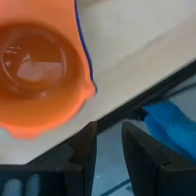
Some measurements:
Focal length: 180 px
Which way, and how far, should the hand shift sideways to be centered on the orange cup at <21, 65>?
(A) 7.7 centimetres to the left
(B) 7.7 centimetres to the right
A
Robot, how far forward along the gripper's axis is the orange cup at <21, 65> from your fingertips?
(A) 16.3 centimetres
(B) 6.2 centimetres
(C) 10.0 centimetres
B
